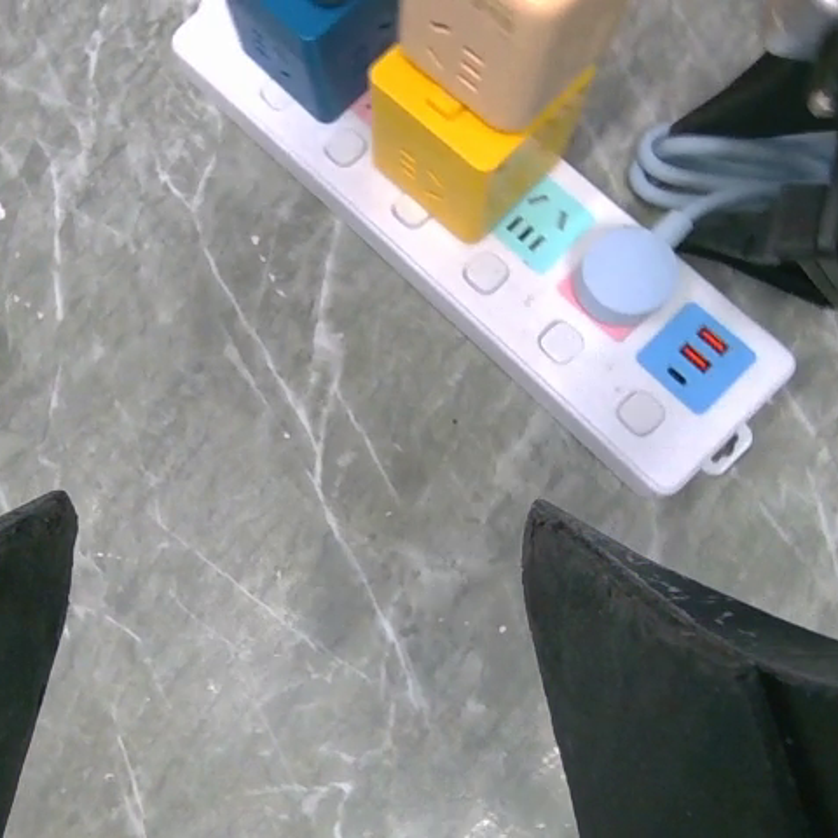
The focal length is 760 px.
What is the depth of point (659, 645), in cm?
8.6
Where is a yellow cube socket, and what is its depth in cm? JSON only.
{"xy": [467, 166], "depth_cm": 26.0}
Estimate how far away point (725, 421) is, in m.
0.29
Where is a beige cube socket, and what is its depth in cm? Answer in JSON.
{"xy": [501, 51], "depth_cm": 21.8}
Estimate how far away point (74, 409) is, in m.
0.36
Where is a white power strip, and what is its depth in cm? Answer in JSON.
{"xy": [655, 411], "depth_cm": 29.5}
